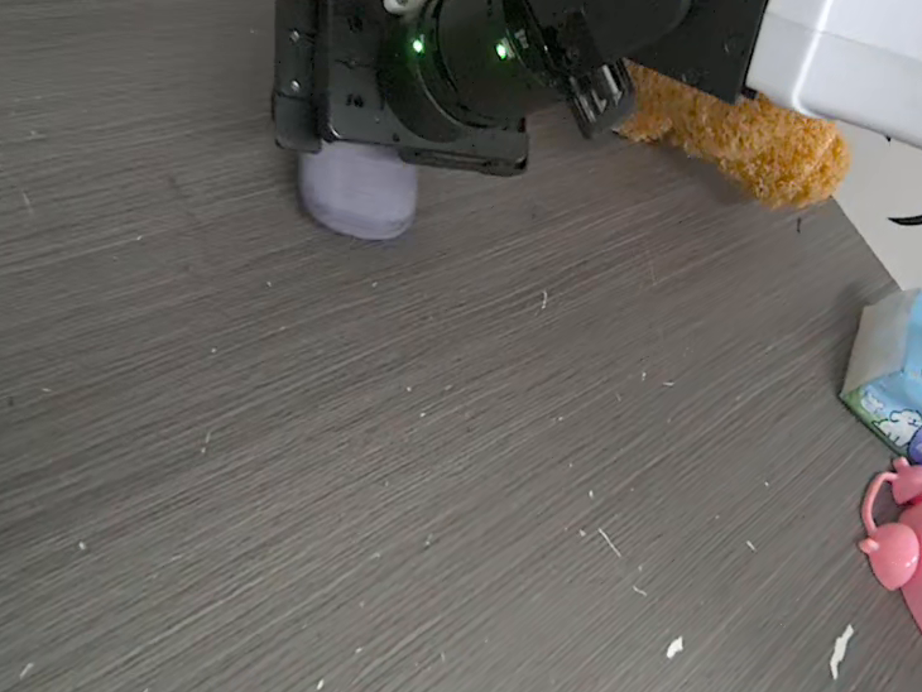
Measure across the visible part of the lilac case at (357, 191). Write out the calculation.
Physical span ≈ 6.2 cm
Endpoints: (297, 184), (416, 199)
Apparent span = √((416 − 297)² + (199 − 184)²) = 120 px
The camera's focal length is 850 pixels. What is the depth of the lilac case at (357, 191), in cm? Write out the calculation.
Depth = focal length × physical span / apparent span = 850 × 6.2 / 120 = 43.9 cm
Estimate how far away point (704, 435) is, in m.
0.512
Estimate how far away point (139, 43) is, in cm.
45.1
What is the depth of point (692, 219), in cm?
61.4
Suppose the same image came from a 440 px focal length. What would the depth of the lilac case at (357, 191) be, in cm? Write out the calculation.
Depth = focal length × physical span / apparent span = 440 × 6.2 / 120 = 22.7 cm
